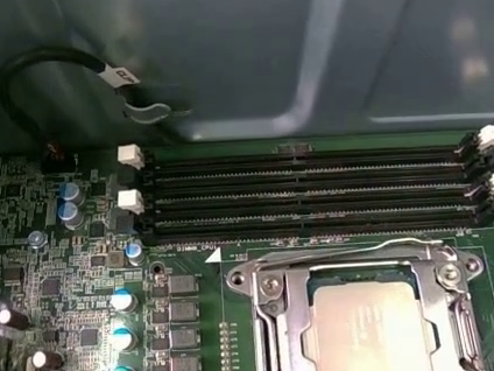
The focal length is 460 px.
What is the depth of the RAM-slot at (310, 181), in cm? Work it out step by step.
Real span ~ 13.0 cm
Endpoints: (144, 190), (458, 174)
Span in pixels = sqrt((458 - 144)**2 + (190 - 174)**2) = 314 px
Distance = focal length * real span / span in pixels = 460 * 13.0 / 314 = 19.0 cm
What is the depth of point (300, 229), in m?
0.188
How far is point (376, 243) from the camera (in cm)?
18.6
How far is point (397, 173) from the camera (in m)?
0.194
